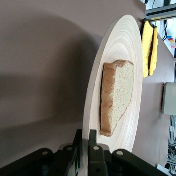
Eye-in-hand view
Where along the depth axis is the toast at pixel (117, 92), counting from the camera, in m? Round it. 0.21 meters or so.
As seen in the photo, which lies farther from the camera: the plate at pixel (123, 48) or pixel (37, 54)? The plate at pixel (123, 48) is further.
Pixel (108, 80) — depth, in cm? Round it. Close to 19 centimeters.
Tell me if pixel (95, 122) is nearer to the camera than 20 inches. Yes.
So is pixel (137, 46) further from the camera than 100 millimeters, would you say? Yes.
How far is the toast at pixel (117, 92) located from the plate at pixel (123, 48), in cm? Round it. 9 centimeters
